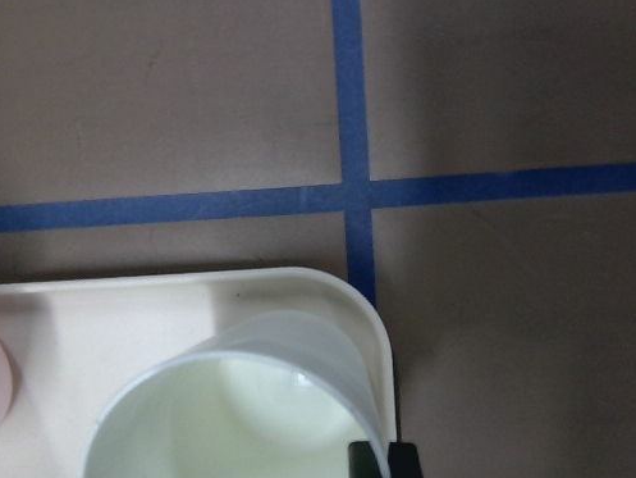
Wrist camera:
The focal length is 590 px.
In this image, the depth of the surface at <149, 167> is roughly 0.219 metres.
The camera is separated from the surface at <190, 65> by 0.214 metres.
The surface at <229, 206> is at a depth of 0.218 metres.
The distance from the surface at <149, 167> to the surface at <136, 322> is 0.058 metres.
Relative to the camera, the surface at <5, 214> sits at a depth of 0.226 metres.
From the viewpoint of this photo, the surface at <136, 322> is 0.224 metres away.
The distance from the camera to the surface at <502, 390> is 0.217 metres.
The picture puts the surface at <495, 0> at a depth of 0.202 metres.
